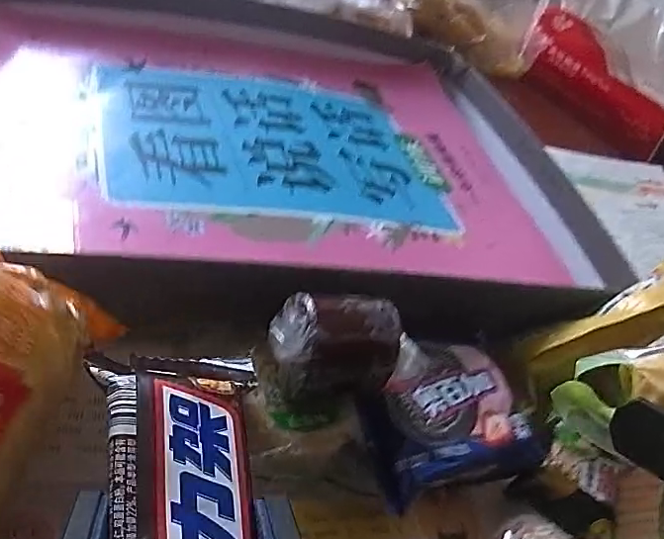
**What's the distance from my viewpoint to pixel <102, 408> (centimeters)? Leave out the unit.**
16.4

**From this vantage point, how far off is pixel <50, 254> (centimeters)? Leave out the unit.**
14.6

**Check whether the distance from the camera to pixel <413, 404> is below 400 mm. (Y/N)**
Y.

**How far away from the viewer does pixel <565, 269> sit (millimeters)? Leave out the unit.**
308

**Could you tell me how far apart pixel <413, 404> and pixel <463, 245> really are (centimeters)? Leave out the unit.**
11.9

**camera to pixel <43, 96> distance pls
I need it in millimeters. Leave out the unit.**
247

